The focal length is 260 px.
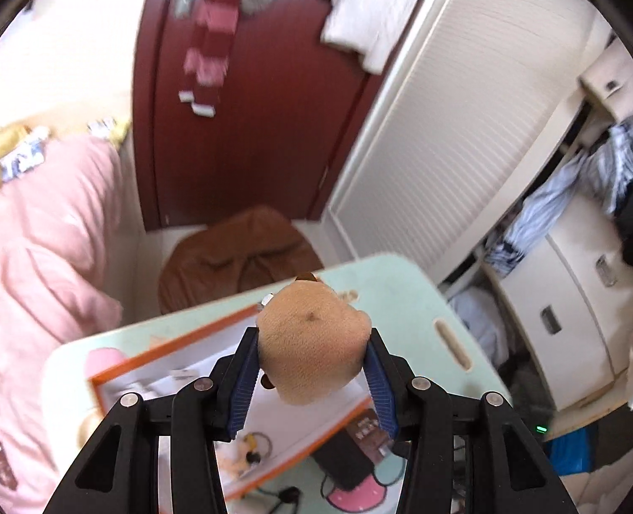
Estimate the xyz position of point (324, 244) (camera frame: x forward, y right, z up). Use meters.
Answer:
(1.150, 0.035, 0.054)

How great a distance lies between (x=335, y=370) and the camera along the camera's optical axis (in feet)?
0.33

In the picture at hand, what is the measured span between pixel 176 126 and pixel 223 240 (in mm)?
398

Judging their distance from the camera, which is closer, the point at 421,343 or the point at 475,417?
the point at 475,417

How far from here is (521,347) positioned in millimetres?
586

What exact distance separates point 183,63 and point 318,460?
86.1cm

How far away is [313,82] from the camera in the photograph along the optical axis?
0.69 m

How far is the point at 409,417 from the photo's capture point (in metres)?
0.06

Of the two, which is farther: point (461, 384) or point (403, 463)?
point (461, 384)

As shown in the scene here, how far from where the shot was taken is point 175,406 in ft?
0.19

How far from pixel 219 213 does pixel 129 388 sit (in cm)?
91.1

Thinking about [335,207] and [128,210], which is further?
[335,207]

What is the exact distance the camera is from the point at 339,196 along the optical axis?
3.664ft

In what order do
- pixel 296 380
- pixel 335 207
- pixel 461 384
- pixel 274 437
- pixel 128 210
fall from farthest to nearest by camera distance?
pixel 335 207, pixel 128 210, pixel 461 384, pixel 274 437, pixel 296 380

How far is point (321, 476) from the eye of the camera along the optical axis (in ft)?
0.60

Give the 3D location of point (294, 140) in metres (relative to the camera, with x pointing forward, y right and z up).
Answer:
(0.857, -0.075, 0.417)

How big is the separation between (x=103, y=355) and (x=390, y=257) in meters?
0.44

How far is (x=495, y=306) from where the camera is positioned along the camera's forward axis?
2.134ft

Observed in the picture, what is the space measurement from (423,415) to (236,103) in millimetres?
841

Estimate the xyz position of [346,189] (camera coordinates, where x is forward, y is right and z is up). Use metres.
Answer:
(1.085, 0.128, 0.289)

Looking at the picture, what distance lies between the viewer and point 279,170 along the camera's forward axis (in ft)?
3.09

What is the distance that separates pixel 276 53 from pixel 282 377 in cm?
80.9

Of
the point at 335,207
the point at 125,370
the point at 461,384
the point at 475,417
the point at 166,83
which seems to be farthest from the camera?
the point at 335,207
